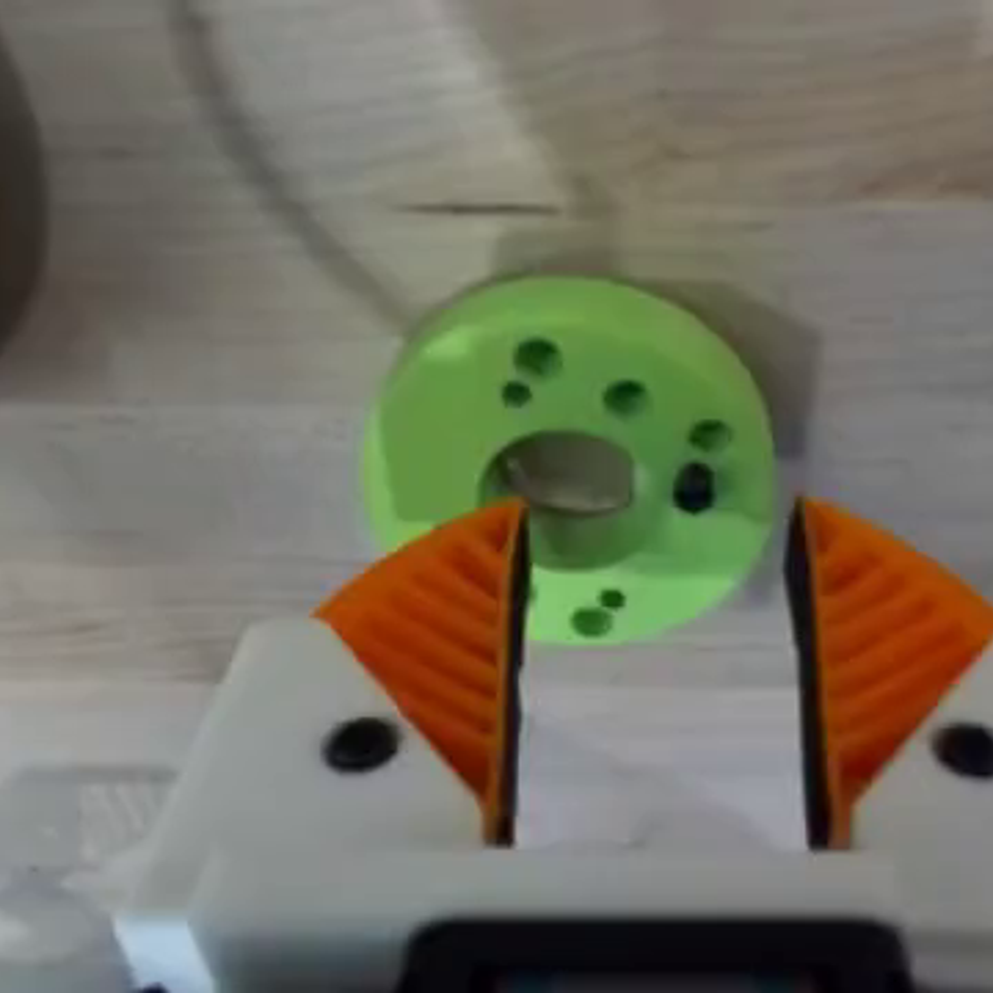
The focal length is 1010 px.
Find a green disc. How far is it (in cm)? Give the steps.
Pixel: (564, 368)
Edges: (409, 350), (753, 564)
Apparent size = sqrt((753 - 409)^2 + (564 - 350)^2) = 405 px
Physical size: about 8.5 cm
Distance = focal length * physical size / apparent size = 1010 * 8.5 / 405 = 21.2 cm
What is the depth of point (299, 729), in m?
0.12
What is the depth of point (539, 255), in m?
0.20
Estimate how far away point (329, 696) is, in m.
0.13
